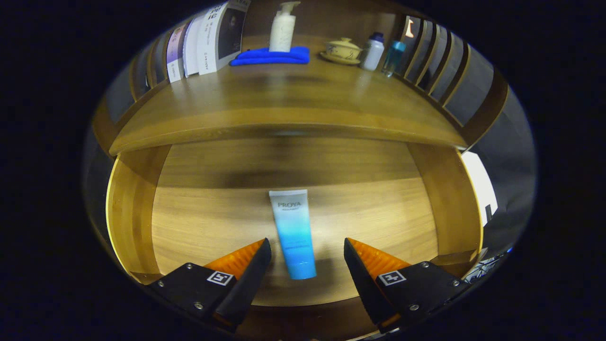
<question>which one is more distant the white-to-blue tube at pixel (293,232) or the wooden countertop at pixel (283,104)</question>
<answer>white-to-blue tube</answer>
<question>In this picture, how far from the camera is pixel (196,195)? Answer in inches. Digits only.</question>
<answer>6.9</answer>
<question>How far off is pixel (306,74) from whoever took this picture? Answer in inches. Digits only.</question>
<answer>6.6</answer>
